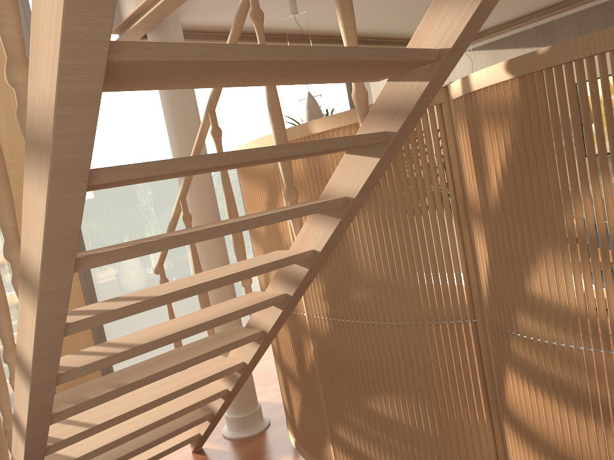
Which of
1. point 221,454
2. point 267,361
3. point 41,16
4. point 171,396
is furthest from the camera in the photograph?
point 267,361

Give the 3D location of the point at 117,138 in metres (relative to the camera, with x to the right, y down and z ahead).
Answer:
(-1.63, -0.78, 4.55)

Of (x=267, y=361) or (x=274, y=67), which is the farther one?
(x=267, y=361)

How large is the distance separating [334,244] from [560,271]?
74cm

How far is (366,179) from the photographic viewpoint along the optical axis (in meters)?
1.62

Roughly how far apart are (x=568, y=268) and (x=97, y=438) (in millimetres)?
1985

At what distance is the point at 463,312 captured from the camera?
5.90 ft

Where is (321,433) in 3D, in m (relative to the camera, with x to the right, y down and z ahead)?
(0.07, 0.91, 2.37)

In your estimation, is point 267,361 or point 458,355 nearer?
point 458,355

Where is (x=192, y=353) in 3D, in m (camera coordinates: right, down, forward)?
(-0.45, 0.48, 2.08)

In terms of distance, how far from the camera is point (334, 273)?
2.08 metres

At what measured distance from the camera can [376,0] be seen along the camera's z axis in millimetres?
3427

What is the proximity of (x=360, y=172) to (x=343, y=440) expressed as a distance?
1.23m

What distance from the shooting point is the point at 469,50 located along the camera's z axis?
17.0 ft

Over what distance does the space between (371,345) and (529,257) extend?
2.46ft

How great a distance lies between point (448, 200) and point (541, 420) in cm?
72

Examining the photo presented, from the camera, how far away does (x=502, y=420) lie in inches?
70.2

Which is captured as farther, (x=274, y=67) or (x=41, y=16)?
(x=274, y=67)

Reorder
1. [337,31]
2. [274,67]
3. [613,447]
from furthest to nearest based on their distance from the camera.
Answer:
[337,31] → [613,447] → [274,67]

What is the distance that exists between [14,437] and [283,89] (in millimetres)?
4568

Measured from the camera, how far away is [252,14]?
6.16ft

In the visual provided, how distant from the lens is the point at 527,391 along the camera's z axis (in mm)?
1607

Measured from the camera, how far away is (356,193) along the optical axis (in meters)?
1.66
